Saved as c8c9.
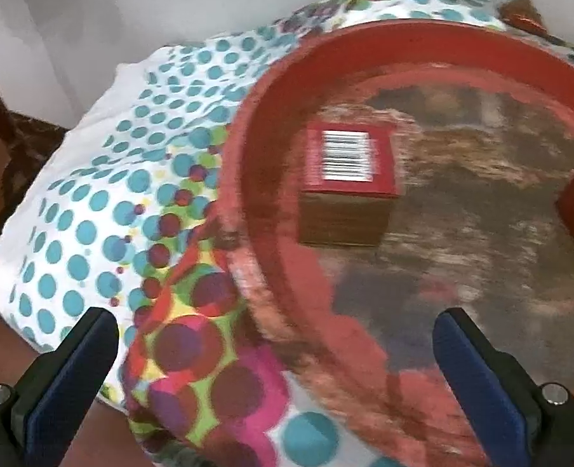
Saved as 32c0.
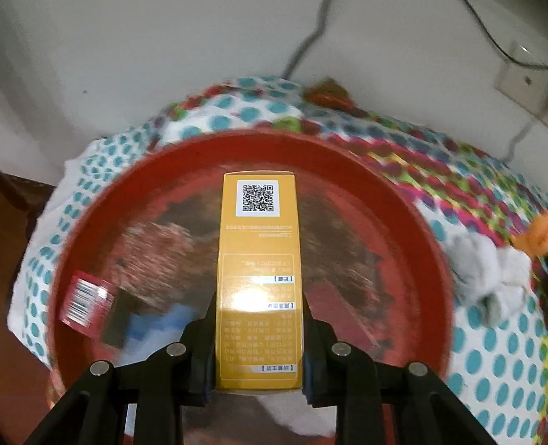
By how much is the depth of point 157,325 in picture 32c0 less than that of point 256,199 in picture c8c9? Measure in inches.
1.9 inches
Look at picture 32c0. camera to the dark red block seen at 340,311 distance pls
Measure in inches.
6.5 inches
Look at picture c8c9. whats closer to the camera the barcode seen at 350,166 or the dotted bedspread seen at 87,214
The barcode
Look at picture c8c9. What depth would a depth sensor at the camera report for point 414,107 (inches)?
10.4 inches
